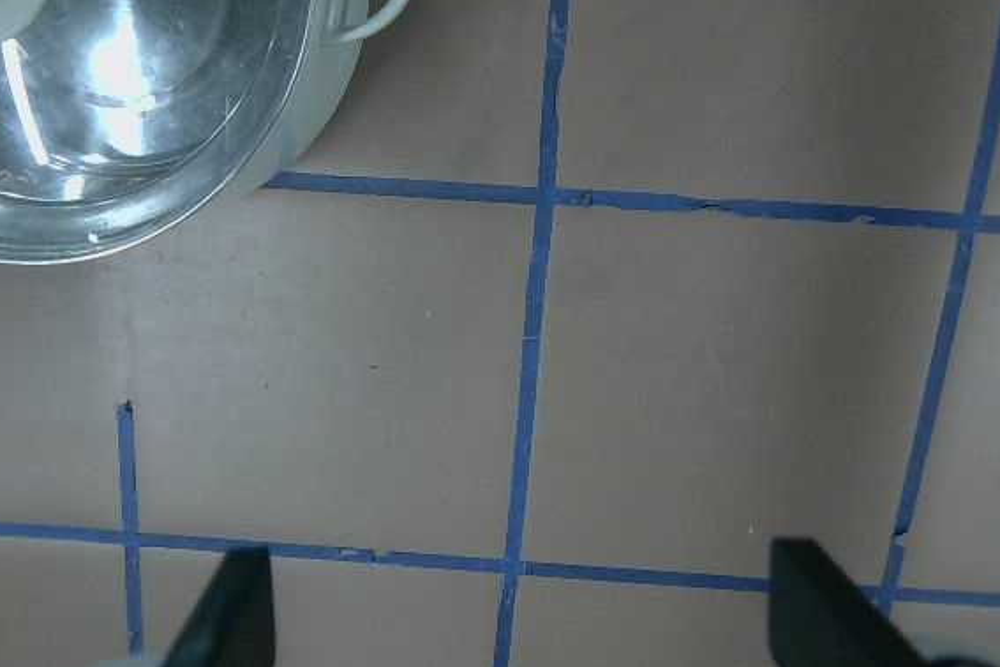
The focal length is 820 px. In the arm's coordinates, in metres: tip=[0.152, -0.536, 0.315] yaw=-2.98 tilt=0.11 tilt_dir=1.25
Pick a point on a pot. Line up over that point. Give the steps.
Pot: pixel (127, 27)
Spot straight below the gripper: (505, 265)
Offset right in the picture ~ -0.180 m
Offset up in the picture ~ 0.129 m
Picture right, in the arm's axes = (cos(yaw), sin(yaw)) = (cos(-2.98), sin(-2.98)) = (-0.987, -0.161)
Picture up, in the arm's axes = (-sin(yaw), cos(yaw)) = (0.161, -0.987)
Move = offset right * picture right + offset up * picture up = -0.180 * (-0.987, -0.161) + 0.129 * (0.161, -0.987) = (0.198, -0.098) m
Goal = tip + move = (0.152, -0.536) + (0.198, -0.098) = (0.350, -0.634) m
Length of the move = sqrt(0.198**2 + (-0.098)**2) = 0.221 m
Already lined up (within 0.02 m)? 0.221 >= 0.02, so no
